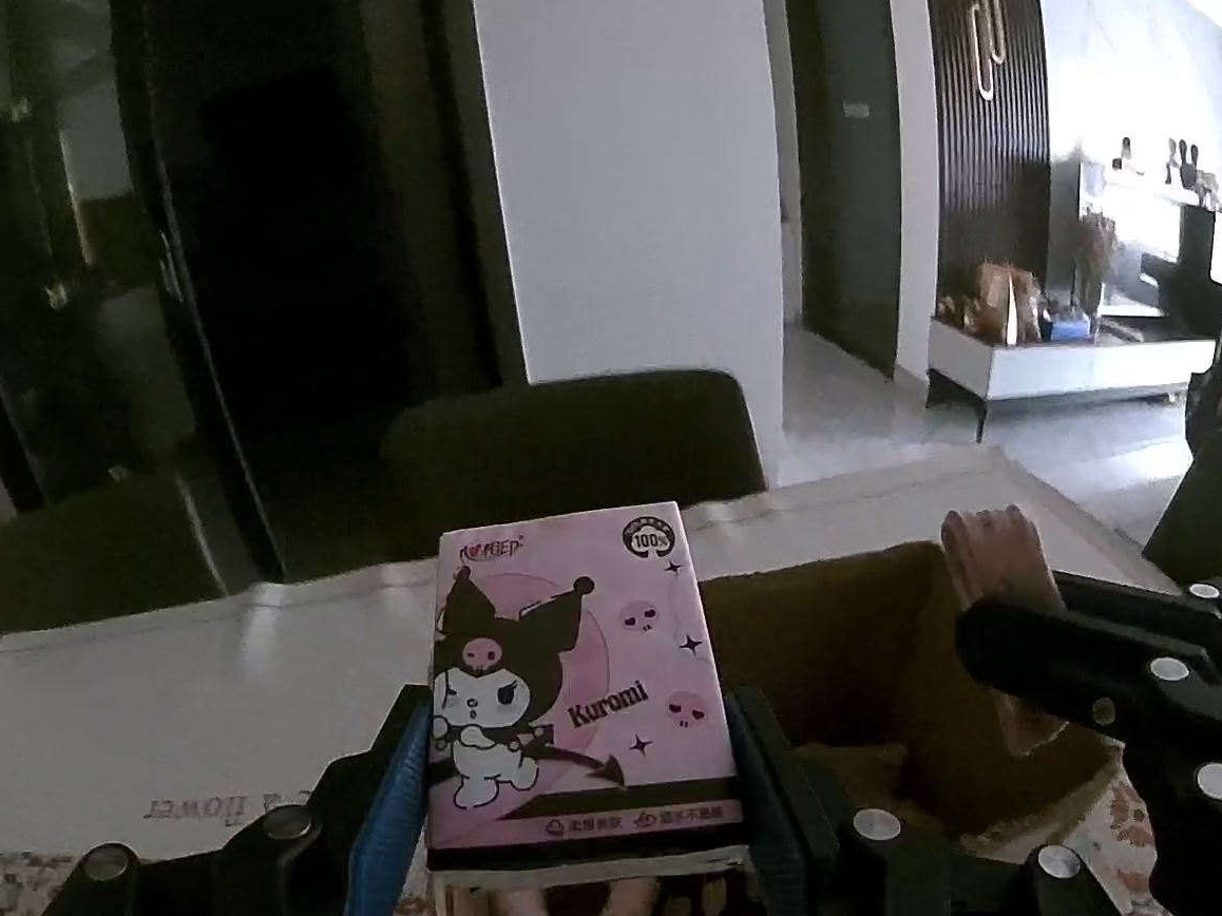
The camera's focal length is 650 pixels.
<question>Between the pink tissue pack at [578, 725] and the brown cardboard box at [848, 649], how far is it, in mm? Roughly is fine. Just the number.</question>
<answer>234</answer>
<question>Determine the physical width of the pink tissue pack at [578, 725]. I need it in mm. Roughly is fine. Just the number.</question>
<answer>50</answer>
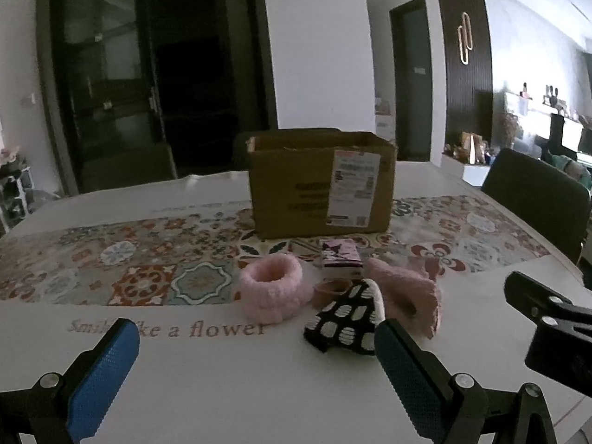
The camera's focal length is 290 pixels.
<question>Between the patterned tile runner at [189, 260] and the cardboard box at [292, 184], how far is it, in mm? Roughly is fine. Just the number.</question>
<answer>200</answer>
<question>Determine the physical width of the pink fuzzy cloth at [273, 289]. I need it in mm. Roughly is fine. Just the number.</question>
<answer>74</answer>
